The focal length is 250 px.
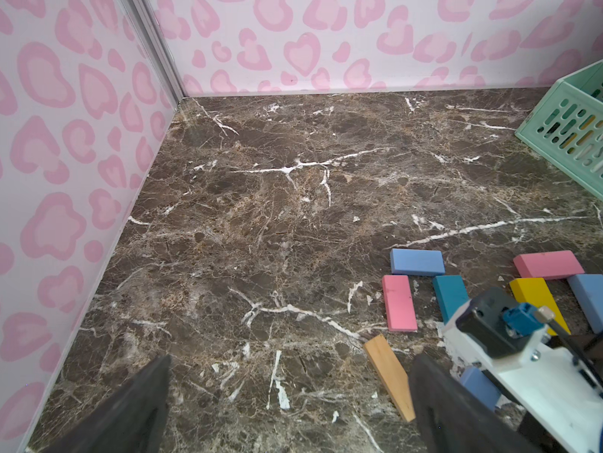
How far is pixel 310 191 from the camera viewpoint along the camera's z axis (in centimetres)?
41.3

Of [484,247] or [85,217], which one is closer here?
[484,247]

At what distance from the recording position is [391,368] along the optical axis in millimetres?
274

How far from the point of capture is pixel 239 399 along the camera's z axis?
0.910 feet

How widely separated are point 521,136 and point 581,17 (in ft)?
0.718

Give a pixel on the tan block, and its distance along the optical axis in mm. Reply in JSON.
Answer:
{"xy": [389, 377], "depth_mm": 270}

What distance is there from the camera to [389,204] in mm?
392

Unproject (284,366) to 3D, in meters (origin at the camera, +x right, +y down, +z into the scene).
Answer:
(-0.020, 0.152, 0.292)

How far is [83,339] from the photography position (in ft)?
1.031

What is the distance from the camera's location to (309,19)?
0.463 metres

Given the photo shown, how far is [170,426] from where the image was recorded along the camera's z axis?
26.8 centimetres

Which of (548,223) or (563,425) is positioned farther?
(548,223)

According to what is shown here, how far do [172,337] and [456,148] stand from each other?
51.2 cm

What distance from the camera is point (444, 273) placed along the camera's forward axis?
0.323 meters

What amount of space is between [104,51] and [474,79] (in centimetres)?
68.7

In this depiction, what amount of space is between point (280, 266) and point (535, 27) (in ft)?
1.935

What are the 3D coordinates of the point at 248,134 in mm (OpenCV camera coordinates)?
(-105, -166, 487)
